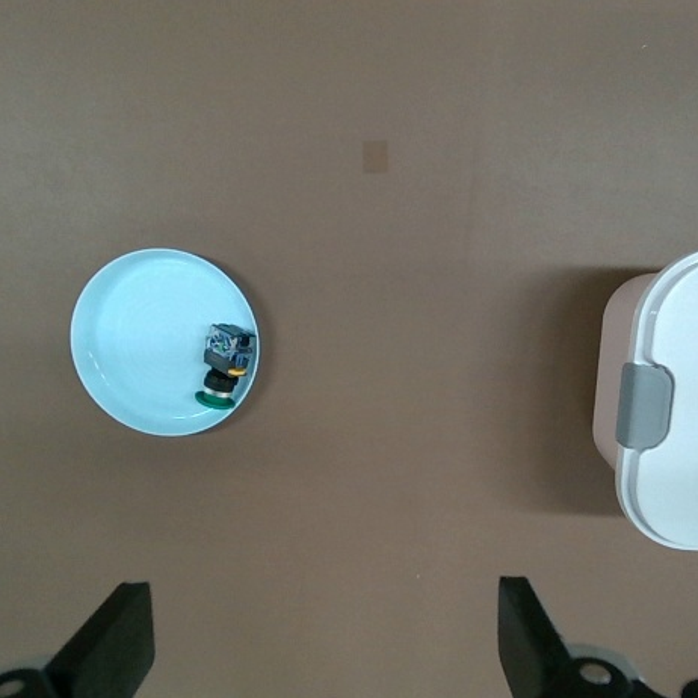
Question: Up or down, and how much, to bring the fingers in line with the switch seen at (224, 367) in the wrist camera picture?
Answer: Up 1.1 in

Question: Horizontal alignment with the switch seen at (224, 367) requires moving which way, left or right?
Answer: Left

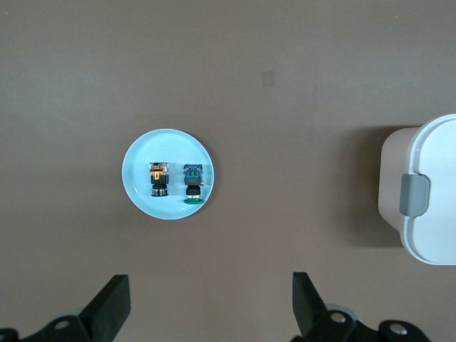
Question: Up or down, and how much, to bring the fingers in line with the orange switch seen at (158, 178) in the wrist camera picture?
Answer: Up 0.8 in

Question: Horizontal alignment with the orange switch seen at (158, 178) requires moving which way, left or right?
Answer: Left

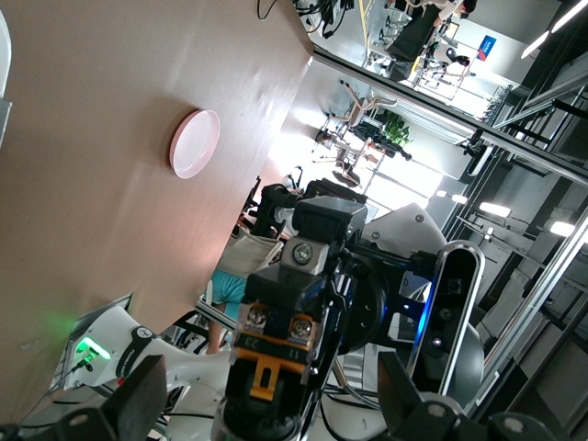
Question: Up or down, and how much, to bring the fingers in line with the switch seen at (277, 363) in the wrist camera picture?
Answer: Down 0.1 in

